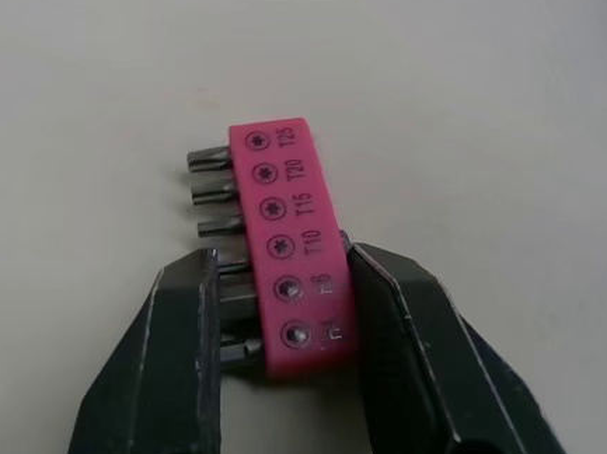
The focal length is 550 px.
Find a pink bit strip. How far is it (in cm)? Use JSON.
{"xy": [303, 286], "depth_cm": 8.9}
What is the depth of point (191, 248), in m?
0.10
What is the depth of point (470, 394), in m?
0.06
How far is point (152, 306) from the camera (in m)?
0.07
